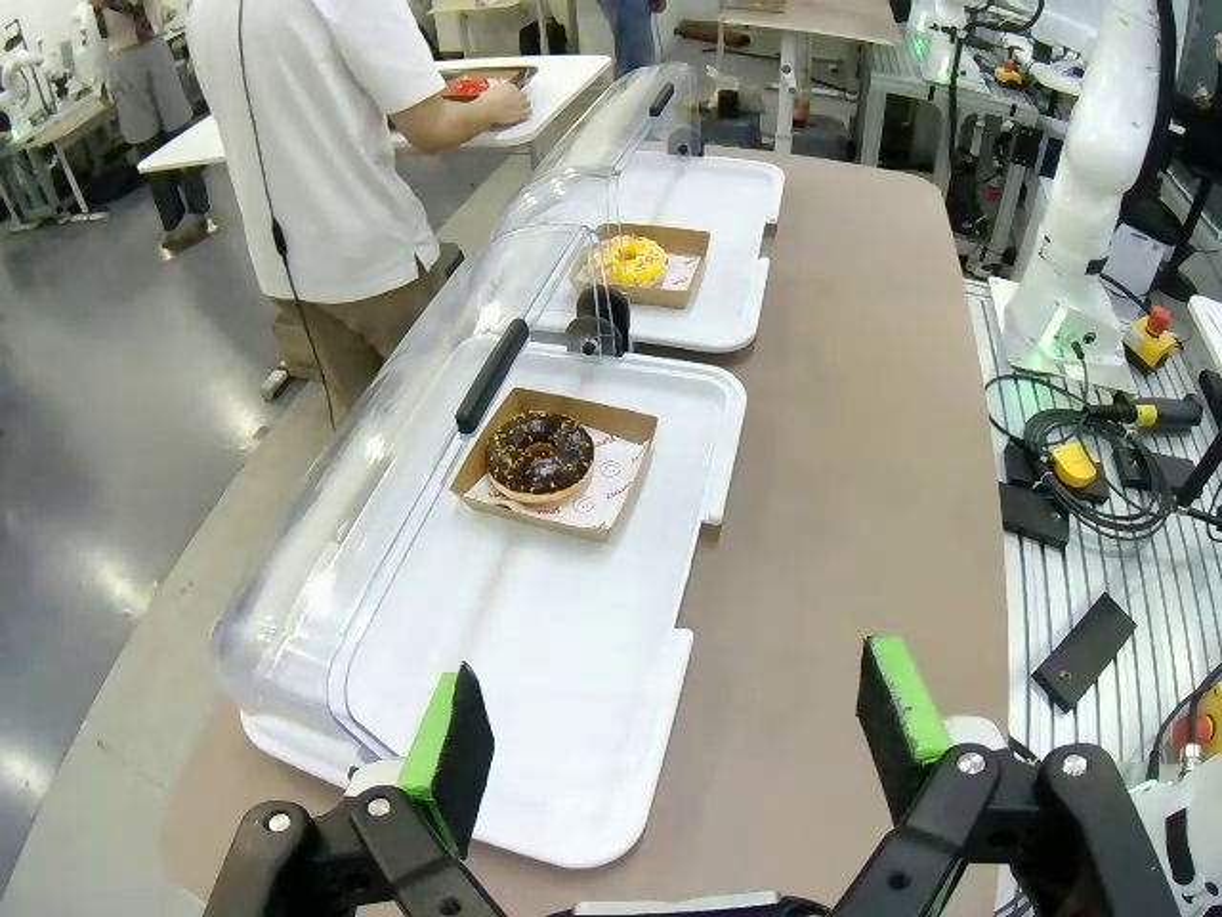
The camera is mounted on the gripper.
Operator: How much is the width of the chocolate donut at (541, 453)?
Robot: about 8.8 cm
